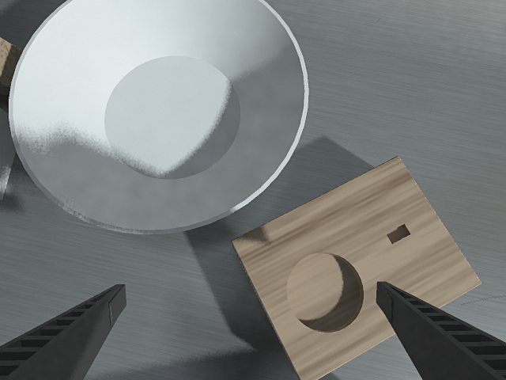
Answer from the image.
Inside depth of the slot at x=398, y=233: 0.4 cm
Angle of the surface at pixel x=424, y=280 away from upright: 90°
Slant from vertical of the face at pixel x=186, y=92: 90°
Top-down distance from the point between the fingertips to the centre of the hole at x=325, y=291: 3.4 cm
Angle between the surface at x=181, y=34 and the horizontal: 41°
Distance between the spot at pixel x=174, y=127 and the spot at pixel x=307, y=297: 11.6 cm
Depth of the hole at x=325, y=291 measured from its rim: 0.6 cm
